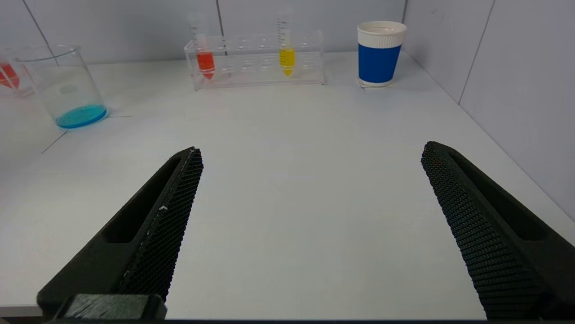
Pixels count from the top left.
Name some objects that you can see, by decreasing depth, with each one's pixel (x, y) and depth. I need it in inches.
clear test tube rack: [249, 60], 24.8 in
test tube: [204, 57], 19.8 in
test tube: [287, 58], 19.8 in
blue paper cup: [380, 42], 17.6 in
clear beaker: [59, 75], 15.6 in

